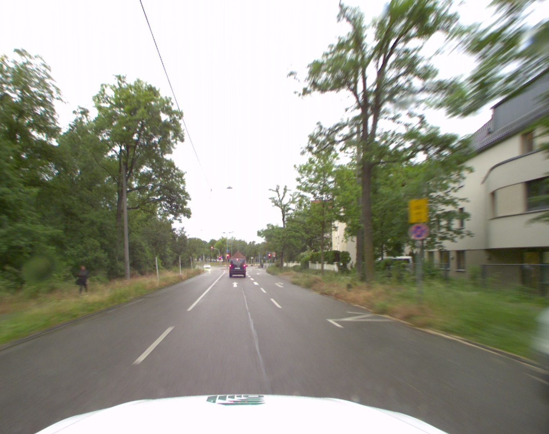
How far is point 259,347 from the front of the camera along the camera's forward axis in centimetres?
624

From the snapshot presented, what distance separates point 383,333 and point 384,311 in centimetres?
295

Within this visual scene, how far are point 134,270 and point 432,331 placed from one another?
3356cm

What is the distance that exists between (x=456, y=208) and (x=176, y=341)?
21187 mm

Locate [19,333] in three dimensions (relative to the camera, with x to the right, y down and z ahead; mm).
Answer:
(-6049, 2673, 7384)

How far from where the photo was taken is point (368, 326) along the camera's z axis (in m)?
8.74

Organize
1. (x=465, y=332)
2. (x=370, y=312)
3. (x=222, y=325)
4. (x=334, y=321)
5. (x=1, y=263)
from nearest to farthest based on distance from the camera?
(x=465, y=332)
(x=222, y=325)
(x=334, y=321)
(x=370, y=312)
(x=1, y=263)

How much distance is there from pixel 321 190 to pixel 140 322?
50.9 feet

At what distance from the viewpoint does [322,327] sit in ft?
28.0

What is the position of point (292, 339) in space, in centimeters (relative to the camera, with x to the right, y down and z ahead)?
(35, 247, 707)

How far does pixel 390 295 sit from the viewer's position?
1138cm

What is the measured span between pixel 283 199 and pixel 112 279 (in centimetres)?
2357

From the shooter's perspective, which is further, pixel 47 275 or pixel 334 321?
pixel 47 275

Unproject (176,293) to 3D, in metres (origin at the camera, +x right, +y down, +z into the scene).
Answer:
(-5.44, 4.12, 18.61)

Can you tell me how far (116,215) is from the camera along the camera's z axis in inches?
1507

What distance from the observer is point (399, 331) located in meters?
8.08

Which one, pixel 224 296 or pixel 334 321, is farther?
pixel 224 296

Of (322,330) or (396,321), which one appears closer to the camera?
(322,330)

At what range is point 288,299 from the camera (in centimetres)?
1468

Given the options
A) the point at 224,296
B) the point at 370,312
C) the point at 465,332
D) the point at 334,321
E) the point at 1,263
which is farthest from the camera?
the point at 1,263

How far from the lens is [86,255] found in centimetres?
2555

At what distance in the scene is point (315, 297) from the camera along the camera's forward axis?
16.2 metres

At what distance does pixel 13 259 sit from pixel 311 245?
45.6 meters
